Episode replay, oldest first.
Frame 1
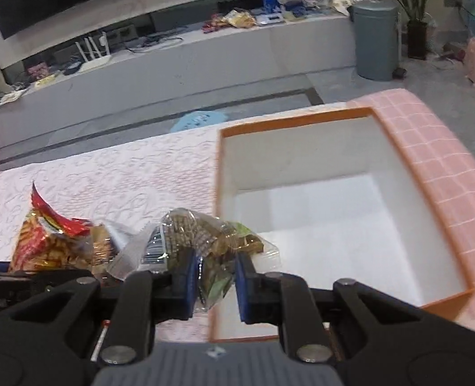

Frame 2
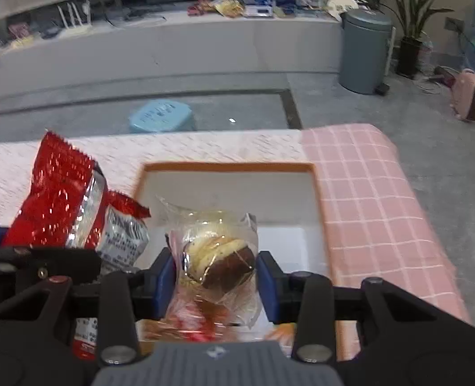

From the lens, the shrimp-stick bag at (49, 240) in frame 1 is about 14 cm away.
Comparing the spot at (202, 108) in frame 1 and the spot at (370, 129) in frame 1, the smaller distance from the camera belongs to the spot at (370, 129) in frame 1.
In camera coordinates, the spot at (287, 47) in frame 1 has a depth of 161 cm.
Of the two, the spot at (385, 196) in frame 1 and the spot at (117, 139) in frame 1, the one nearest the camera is the spot at (385, 196) in frame 1.
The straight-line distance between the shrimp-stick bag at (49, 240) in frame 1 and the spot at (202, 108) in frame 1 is 157 cm.
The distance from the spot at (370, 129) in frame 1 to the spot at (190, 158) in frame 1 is 32 cm.
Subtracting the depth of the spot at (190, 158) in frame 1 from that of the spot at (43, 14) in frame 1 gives 90 cm.
